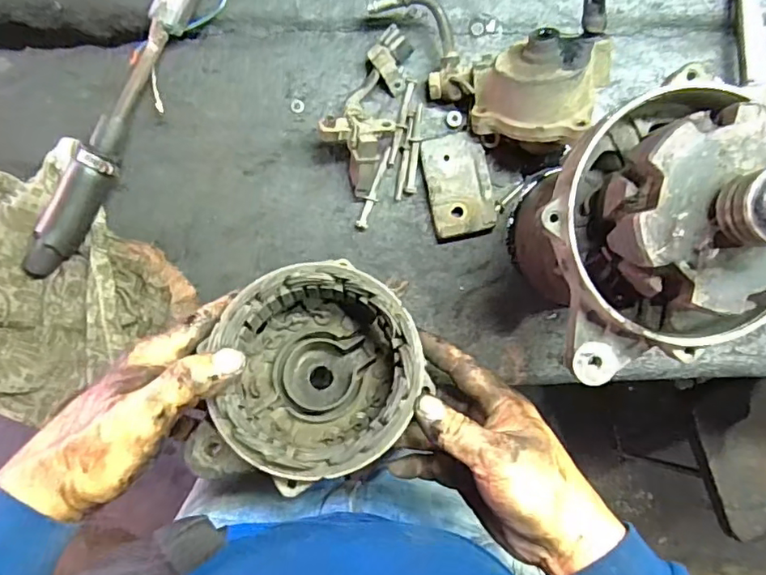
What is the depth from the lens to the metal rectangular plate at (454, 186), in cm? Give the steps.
Edge pixels: (448, 134), (469, 236)
Physical span parallel to the image plane ≈ 8.2 cm
Span in pixels = sqrt((469 - 448)^2 + (236 - 134)^2) = 104 px
Focal length ≈ 550 px
Depth = focal length * physical span / span in pixels = 550 * 8.2 / 104 = 43.4 cm
